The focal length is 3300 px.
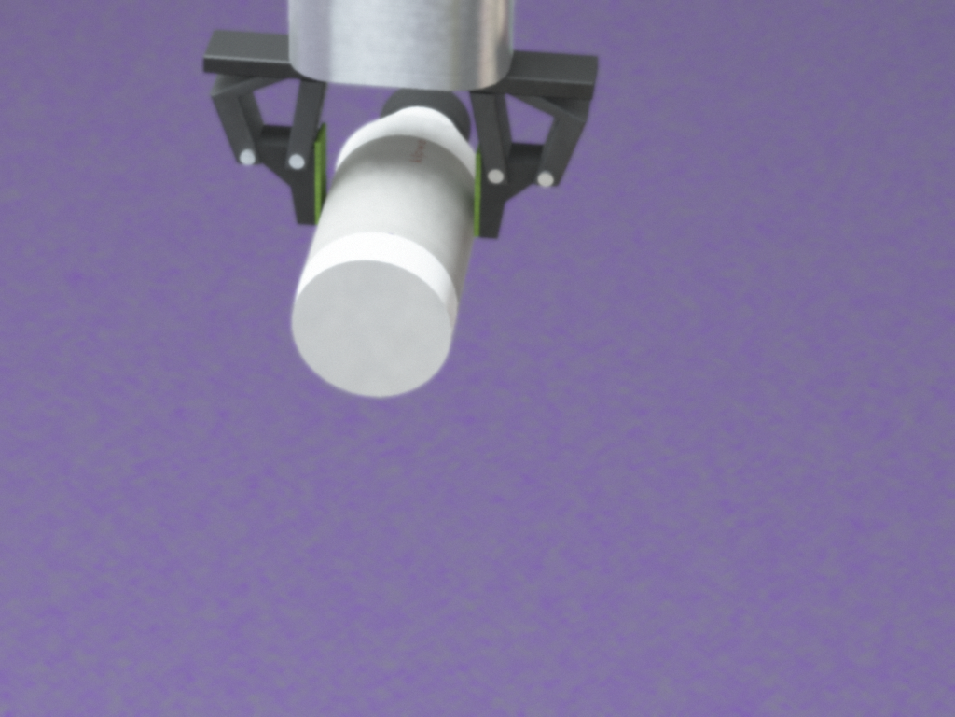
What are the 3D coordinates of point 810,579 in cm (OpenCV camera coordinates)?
(26.3, 17.4, 260.1)

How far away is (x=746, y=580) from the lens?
260.0 cm

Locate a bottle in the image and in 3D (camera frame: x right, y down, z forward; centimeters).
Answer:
(391,248), at (-2.5, -3.2, 95.5)

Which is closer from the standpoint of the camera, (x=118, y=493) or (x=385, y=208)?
(x=385, y=208)

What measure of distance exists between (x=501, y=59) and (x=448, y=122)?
2.91 inches

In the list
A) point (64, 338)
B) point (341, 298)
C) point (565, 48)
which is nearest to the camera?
point (341, 298)

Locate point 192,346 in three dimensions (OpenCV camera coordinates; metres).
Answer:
(-0.250, -0.010, 2.893)

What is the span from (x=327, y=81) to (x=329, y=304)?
0.066 meters

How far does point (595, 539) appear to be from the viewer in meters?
2.647

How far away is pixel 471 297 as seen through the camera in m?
2.961

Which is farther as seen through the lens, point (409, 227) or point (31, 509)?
point (31, 509)

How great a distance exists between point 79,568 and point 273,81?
167.1 cm

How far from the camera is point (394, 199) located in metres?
0.978

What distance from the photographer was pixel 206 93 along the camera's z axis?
3291 mm

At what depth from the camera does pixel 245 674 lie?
8.203 ft

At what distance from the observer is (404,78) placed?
3.162 ft

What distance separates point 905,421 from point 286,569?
0.554 meters

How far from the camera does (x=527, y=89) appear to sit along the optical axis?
0.974m
